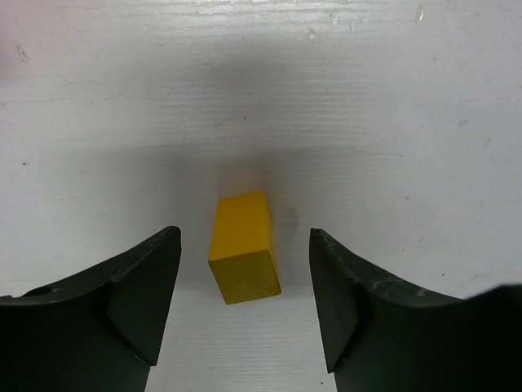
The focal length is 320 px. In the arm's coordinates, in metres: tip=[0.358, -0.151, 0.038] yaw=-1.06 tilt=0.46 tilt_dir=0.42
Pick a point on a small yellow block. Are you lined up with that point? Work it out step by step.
Small yellow block: at (243, 258)
Where the gripper would land: (243, 235)
Gap right in the image ~ -0.001 m
Gap up in the image ~ 0.005 m (measured parallel to the ground, though from here the point appears below the landing spot)
Image right, in the arm's axes = (cos(yaw), sin(yaw)) = (cos(-1.06), sin(-1.06)) = (0.489, -0.872)
Image up, in the arm's axes = (-sin(yaw), cos(yaw)) = (0.872, 0.489)
Move = gap right * image right + gap up * image up = -0.001 * (0.489, -0.872) + 0.005 * (0.872, 0.489) = (0.004, 0.003) m
Goal = tip + move = (0.358, -0.151) + (0.004, 0.003) = (0.362, -0.148) m
Length of the move = sqrt(0.004**2 + 0.003**2) = 0.005 m
Lined up (within 0.02 m)? 0.005 < 0.02, so yes
